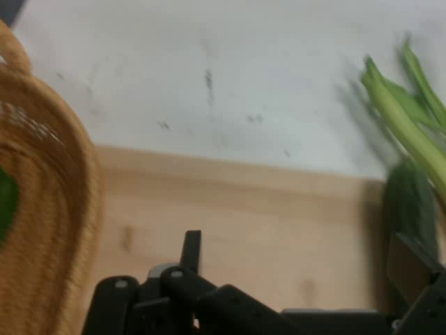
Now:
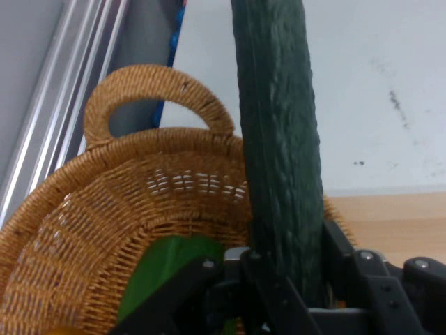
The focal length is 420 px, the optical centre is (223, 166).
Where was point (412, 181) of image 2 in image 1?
[201, 149]
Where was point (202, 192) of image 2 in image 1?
[10, 121]
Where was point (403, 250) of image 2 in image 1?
[173, 202]
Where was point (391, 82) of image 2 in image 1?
[211, 63]
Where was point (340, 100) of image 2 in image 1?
[165, 69]
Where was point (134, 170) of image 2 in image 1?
out of view
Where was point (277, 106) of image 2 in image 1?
out of view
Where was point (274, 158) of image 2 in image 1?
out of view
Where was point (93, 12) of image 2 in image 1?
out of view
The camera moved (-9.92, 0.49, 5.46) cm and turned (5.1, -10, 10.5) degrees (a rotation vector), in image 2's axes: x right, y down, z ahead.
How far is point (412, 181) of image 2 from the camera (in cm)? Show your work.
In image 1: (201, 149)
Lens distortion: small
With the camera's turn undone = (201, 149) rotated by (-5.1, 10, -10.5) degrees = (275, 184)
Disparity in x = 275 - 412 = -137 px
Pixels from centre = 275 - 223 = 52 px
Depth = (focal length * move right - pixels from centre * move ahead) / disparity = (420 * (-9.92) - 52 * 5.46) / (-137) = (-4166.4 - 283.92) / (-137) = -4450.32 / (-137) = 32.5 cm
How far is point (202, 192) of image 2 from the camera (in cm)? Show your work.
In image 1: (10, 121)
Lens distortion: small
With the camera's turn undone = (10, 121) rotated by (-5.1, 10, -10.5) degrees = (95, 191)
Disparity in x = 95 - 202 = -107 px
Pixels from centre = 95 - 223 = -128 px
Depth = (focal length * move right - pixels from centre * move ahead) / disparity = (420 * (-9.92) - (-128) * 5.46) / (-107) = (-4166.4 - (-698.88)) / (-107) = -3467.52 / (-107) = 32.4 cm
